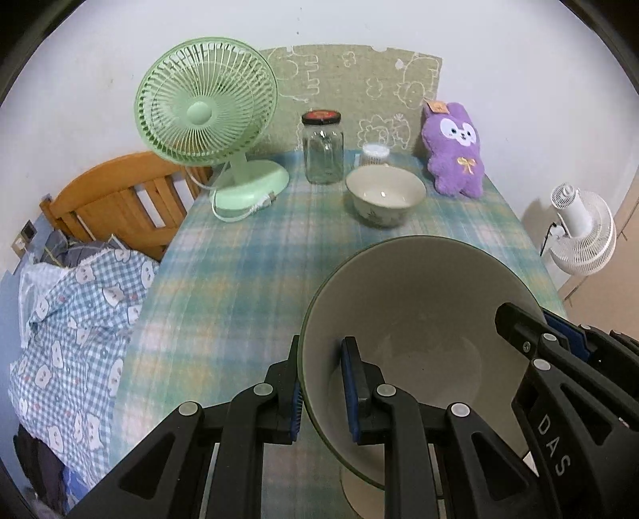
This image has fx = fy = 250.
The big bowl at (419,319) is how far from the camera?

14.7 centimeters.

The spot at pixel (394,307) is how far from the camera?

14.4 centimeters.

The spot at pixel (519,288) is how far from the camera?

10.1 centimeters.

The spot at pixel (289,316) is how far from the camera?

29.6 centimeters.

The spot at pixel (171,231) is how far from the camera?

70.3 centimeters.

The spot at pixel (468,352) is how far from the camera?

13.3 centimeters.

